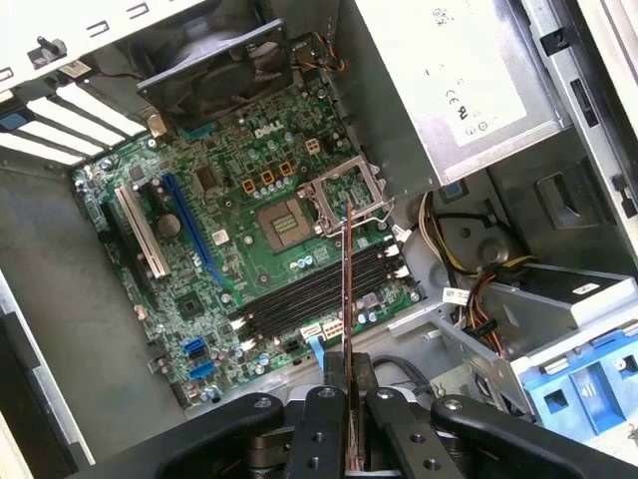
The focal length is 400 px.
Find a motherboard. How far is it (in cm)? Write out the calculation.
Pixel: (217, 219)
Endpoints: (125, 291), (383, 184)
Apparent size = √((383 - 125)² + (291 - 184)²) = 279 px
Physical size ≈ 25.1 cm
Depth = focal length · physical size / apparent size = 400 · 25.1 / 279 = 36.0 cm
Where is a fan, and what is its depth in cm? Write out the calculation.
Pixel: (209, 62)
Endpoints: (139, 92), (283, 28)
Apparent size = √((283 - 139)² + (92 - 28)²) = 158 px
Physical size ≈ 8.8 cm
Depth = focal length · physical size / apparent size = 400 · 8.8 / 158 = 22.3 cm
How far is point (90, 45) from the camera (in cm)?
19.8
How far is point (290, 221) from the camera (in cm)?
35.7
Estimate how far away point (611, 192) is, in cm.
21.1
